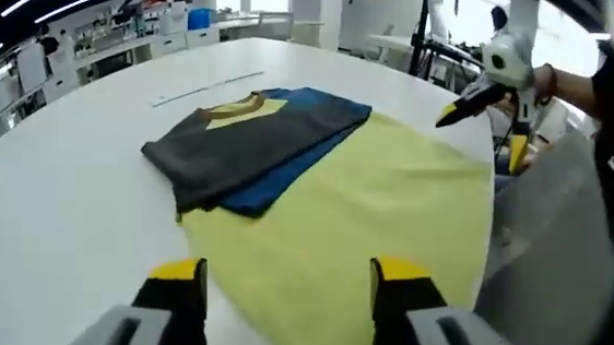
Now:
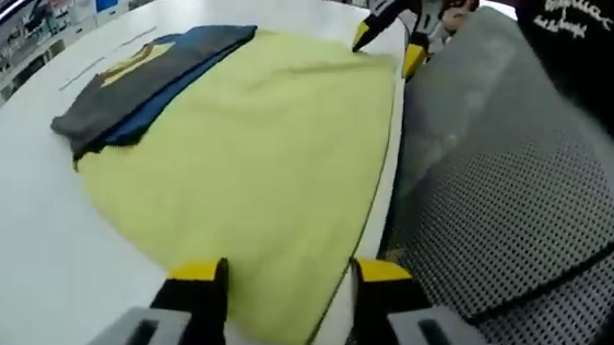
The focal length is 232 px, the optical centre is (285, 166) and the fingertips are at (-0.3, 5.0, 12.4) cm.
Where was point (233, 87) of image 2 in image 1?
[356, 182]
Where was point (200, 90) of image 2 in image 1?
[325, 174]
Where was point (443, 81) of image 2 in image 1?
[530, 193]
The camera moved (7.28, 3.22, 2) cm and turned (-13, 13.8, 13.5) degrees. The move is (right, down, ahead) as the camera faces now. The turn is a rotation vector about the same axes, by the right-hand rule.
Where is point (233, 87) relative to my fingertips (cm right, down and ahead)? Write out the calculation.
In image 1: (356, 182)
Lens distortion: too large to triangulate
Estimated depth ≈ 23.7 cm
Right of the camera ≈ -5.7 cm
Down from the camera ≈ -8.5 cm
Offset = (right, down, depth) - fingertips = (-5.7, -8.5, 23.7) - (-0.3, 5.0, 12.4) = (-5.4, -13.5, 11.3) cm
Between the fingers? no
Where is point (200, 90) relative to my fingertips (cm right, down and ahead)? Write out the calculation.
In image 1: (325, 174)
Lens distortion: too large to triangulate
Estimated depth ≈ 23.5 cm
Right of the camera ≈ -9.5 cm
Down from the camera ≈ -8.5 cm
Offset = (right, down, depth) - fingertips = (-9.5, -8.5, 23.5) - (-0.3, 5.0, 12.4) = (-9.2, -13.5, 11.1) cm
Between the fingers? no
